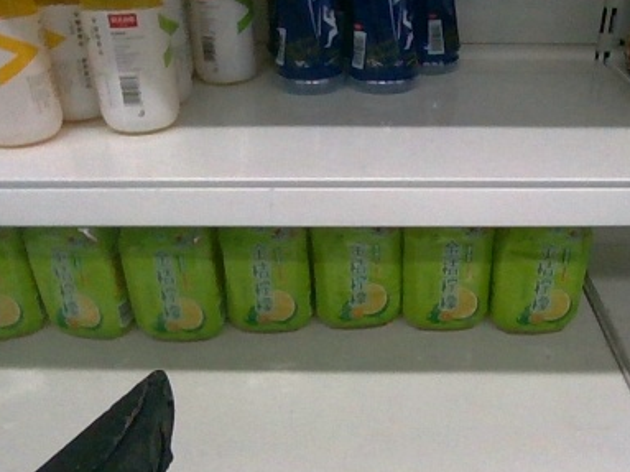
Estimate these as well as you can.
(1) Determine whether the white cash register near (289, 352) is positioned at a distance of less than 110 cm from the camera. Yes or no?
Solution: no white cash register in view
(2) Depth estimate for the shelf near (336, 428), please.
Solution: approximately 63.5 cm
(3) Give me the depth of the spot at pixel (425, 454).
Solution: approximately 60.2 cm
(4) At what distance from the camera does the spot at pixel (616, 91) appear?
Solution: approximately 66.3 cm
